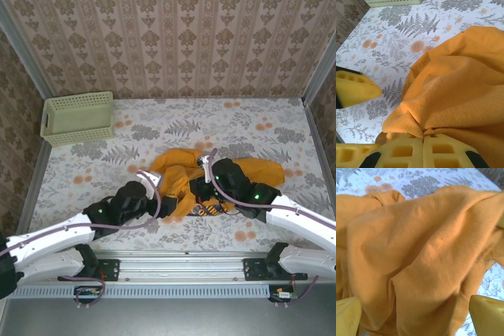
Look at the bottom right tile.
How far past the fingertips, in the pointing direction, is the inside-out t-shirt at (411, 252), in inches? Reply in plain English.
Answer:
The forward distance from the fingertips along the approach axis to the inside-out t-shirt at (411, 252) is 1.7 inches.
